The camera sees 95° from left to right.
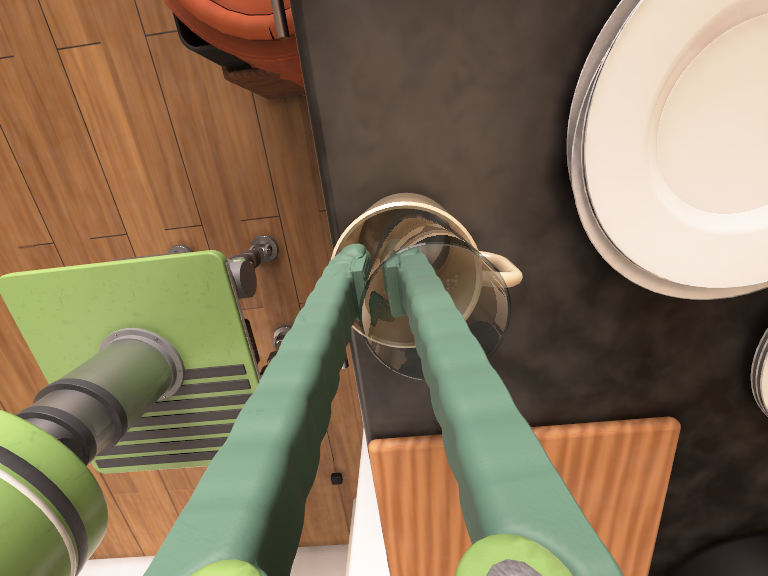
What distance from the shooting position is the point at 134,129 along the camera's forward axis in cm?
113.4

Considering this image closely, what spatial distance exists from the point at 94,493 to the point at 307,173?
37.93 inches

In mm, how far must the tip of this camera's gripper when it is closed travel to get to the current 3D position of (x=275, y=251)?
1087

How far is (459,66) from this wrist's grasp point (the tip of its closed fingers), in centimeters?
18.8

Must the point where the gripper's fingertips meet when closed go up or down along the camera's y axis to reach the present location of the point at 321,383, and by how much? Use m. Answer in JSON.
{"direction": "down", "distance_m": 0.042}

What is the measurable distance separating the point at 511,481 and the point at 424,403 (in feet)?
1.131

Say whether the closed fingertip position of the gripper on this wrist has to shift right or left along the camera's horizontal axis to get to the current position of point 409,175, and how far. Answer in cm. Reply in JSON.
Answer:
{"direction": "right", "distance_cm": 2.6}

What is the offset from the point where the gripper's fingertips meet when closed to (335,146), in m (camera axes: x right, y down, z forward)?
(-0.039, -0.114, 0.073)

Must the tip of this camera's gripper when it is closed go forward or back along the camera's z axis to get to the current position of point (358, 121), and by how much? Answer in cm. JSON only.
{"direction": "forward", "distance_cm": 6.5}

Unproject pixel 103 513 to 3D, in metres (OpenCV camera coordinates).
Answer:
(-0.412, 0.331, 0.516)

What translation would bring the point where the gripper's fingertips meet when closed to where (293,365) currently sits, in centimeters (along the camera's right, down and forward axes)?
(-2.6, 3.5, -11.6)

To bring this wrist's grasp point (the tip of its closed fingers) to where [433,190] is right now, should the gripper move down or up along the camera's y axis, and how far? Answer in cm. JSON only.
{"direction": "up", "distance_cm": 7.9}

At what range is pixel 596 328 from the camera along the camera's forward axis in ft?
1.189

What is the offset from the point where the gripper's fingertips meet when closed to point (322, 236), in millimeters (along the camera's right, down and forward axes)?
(-214, -173, 1011)

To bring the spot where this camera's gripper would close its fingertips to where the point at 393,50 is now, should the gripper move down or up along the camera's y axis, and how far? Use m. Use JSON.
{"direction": "up", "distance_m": 0.180}

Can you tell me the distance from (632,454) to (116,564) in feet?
8.423

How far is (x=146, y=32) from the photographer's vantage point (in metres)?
1.039

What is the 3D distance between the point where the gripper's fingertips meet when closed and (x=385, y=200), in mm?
60

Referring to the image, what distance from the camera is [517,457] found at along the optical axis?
0.243 feet

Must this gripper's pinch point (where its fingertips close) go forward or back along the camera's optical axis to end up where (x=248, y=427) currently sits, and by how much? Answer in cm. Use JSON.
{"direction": "back", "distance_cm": 14.0}
